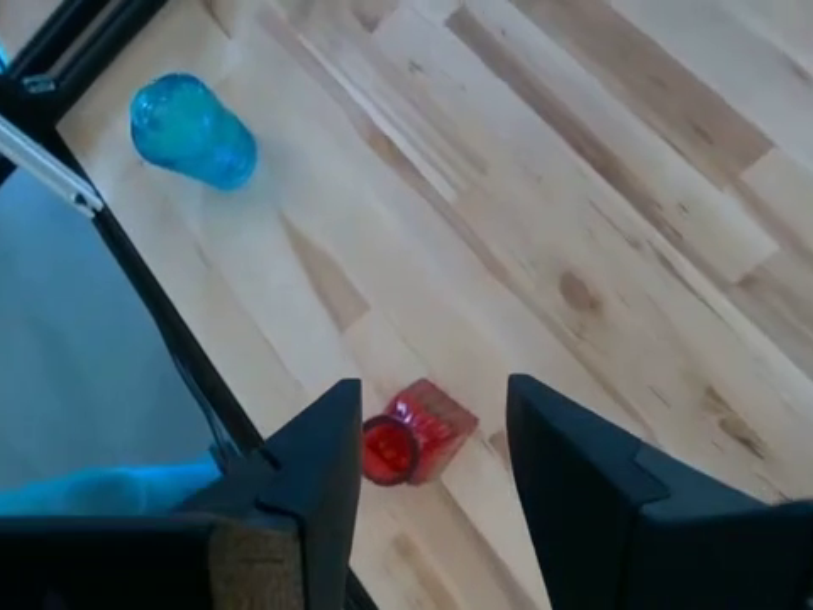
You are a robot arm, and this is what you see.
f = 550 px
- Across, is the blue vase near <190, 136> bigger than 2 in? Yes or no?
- Yes
